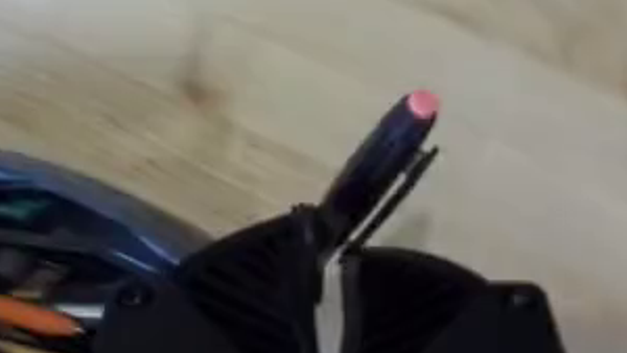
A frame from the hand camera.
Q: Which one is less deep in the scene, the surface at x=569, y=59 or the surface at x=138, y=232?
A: The surface at x=138, y=232.
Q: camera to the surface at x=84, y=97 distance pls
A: 380 mm.
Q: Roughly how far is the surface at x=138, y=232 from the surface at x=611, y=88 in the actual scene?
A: 248 mm.
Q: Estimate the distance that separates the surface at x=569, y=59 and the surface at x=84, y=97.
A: 246 mm.
